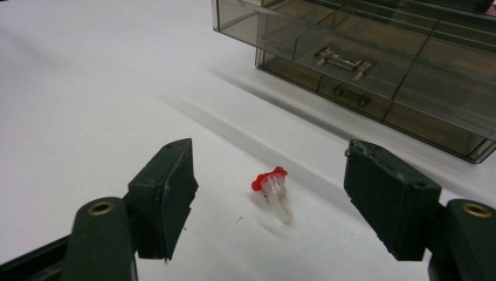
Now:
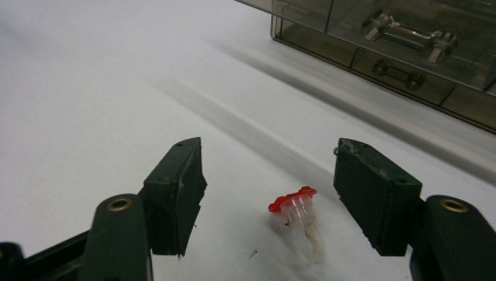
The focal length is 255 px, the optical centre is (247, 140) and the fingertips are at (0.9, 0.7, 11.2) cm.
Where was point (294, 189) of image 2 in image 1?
[270, 170]
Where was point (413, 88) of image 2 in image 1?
[362, 106]
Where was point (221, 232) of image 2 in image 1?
[215, 204]
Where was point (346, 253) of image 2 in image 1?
[310, 218]
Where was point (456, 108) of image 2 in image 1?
[395, 122]
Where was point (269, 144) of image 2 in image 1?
[253, 144]
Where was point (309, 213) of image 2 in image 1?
[281, 188]
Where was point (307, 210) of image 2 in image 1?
[279, 185]
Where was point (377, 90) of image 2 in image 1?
[337, 108]
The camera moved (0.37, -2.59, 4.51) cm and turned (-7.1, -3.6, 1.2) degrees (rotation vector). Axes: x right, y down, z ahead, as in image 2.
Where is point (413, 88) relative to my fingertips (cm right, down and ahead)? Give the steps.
Same point in image 1: (362, 106)
Lens distortion: small
Corrected for the turn = (362, 106) rotated by (7.1, 3.6, -1.2) degrees = (384, 69)
Parallax in x = 384 − 413 = -29 px
Pixels from centre = 384 − 247 = 137 px
Depth = (focal length × move right − pixels from centre × move ahead) / parallax = (255 × 0.37 − 137 × 4.51) / (-29) = (94.35 − 617.87) / (-29) = -523.52 / (-29) = 18.1 cm
Right of the camera = (x − centre x) × depth / focal length = (413 − 247) × 18.1 / 255 = 11.8 cm
Down from the camera = (y − centre y) × depth / focal length = (88 − 140) × 18.1 / 255 = -3.7 cm
Offset = (right, down, depth) − fingertips = (11.8, -3.7, 18.1) − (0.9, 0.7, 11.2) = (10.9, -4.4, 6.9) cm
Between the fingers? no
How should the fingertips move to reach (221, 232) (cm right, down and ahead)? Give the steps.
Same point in image 1: (215, 204)
Lens distortion: small
Corrected for the turn = (215, 204) rotated by (7.1, 3.6, -1.2) degrees = (233, 171)
Parallax in y = 171 − 232 = -61 px
Pixels from centre = 171 − 140 = 31 px
Depth = (focal length × move down − pixels from centre × move ahead) / parallax = (255 × (-2.59) − 31 × 4.51) / (-61) = (-660.45 − 139.81) / (-61) = -800.26 / (-61) = 13.1 cm
Right of the camera = (x − centre x) × depth / focal length = (221 − 247) × 13.1 / 255 = -1.3 cm
Down from the camera = (y − centre y) × depth / focal length = (232 − 140) × 13.1 / 255 = 4.7 cm
Offset = (right, down, depth) − fingertips = (-1.3, 4.7, 13.1) − (0.9, 0.7, 11.2) = (-2.2, 4.0, 1.9) cm
Between the fingers? no
